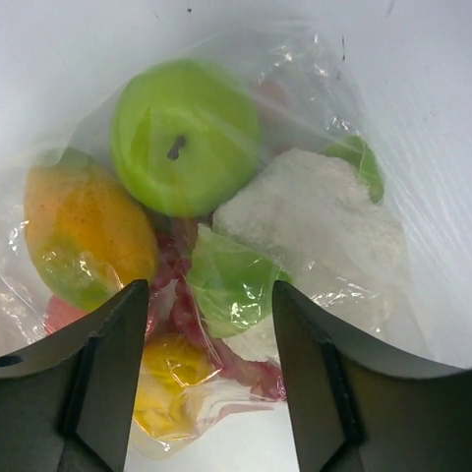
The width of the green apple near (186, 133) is 7 centimeters.
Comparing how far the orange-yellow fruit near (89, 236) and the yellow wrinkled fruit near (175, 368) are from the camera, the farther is the yellow wrinkled fruit.
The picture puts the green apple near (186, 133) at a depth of 17 centimeters.
